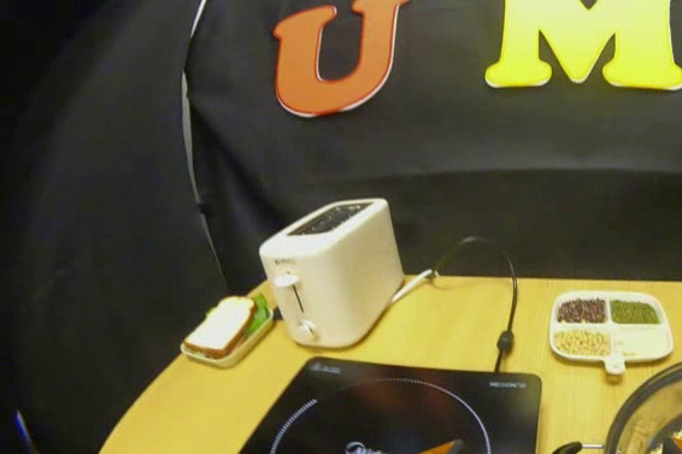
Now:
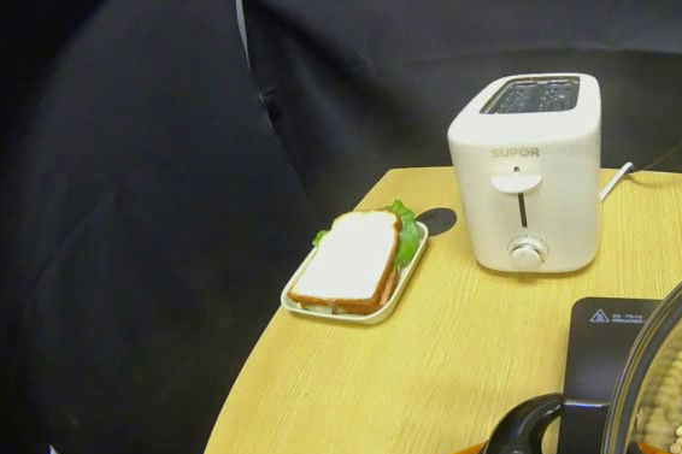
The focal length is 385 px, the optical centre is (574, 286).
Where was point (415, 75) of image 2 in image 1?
[296, 196]
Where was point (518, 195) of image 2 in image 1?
[293, 291]
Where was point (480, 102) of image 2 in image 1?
[299, 224]
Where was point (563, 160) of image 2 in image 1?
[311, 268]
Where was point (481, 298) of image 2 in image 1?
[285, 359]
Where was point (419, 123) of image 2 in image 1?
hidden
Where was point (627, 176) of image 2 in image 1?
[427, 281]
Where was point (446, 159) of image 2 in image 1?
hidden
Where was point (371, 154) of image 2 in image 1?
hidden
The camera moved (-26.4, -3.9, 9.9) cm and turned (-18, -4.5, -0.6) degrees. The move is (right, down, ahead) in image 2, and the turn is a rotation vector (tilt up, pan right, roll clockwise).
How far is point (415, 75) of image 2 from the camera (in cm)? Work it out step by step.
Same point in image 1: (296, 196)
Lens distortion: too large to triangulate
Depth ≈ 44.8 cm
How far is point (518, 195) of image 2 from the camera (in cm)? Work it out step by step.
Same point in image 1: (293, 291)
Lens distortion: too large to triangulate
Depth ≈ 28.5 cm
